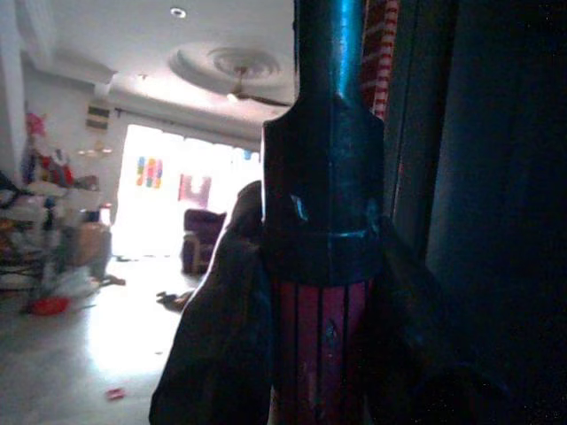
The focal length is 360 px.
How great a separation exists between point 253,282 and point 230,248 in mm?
12

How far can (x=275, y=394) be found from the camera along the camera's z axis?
74 mm

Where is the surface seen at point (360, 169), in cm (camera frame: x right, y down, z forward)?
(1.3, -0.7, 6.3)

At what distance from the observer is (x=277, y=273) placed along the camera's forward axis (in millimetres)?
67

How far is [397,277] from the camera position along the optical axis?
0.063 meters

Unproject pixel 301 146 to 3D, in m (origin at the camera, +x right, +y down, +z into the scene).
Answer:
(0.003, -0.011, 0.063)

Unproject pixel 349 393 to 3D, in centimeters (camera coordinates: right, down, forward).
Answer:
(1.2, 3.5, 6.9)

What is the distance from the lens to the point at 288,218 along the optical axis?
0.065 metres

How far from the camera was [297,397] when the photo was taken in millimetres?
72

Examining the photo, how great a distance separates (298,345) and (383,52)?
618 mm

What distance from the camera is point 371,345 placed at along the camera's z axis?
0.064 meters

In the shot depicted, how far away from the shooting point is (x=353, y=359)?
0.068 m

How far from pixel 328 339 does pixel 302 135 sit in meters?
0.038

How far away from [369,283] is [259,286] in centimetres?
2.0

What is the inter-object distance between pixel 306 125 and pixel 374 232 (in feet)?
0.074

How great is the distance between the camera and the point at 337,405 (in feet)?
0.229

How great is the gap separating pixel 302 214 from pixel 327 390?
35 mm

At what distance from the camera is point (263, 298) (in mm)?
61
